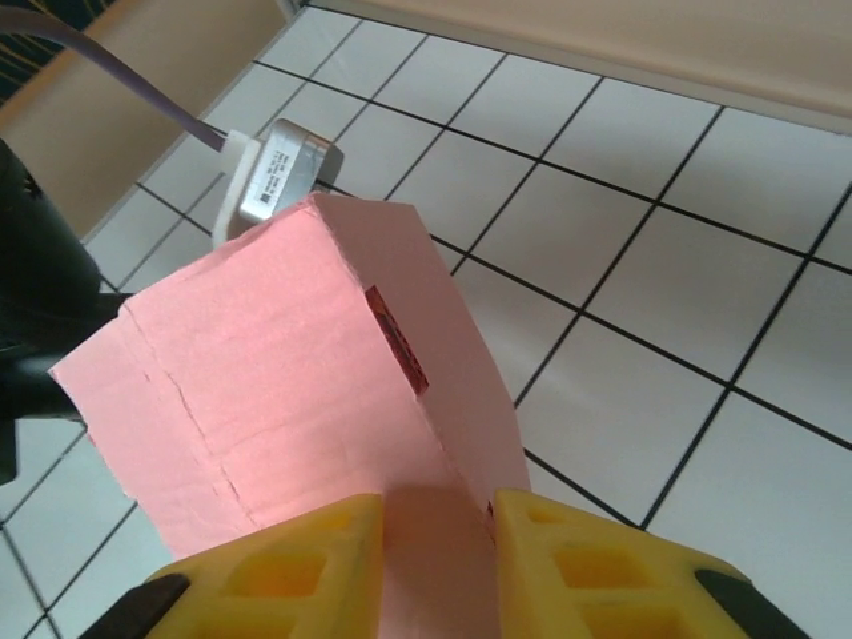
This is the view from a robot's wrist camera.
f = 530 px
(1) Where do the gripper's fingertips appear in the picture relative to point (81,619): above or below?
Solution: Above.
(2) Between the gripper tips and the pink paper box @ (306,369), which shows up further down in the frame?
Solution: The gripper tips.
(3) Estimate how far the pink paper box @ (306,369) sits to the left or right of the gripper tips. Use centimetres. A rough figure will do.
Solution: 2 cm left.
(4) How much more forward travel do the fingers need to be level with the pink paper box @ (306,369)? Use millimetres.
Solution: Approximately 7 mm.
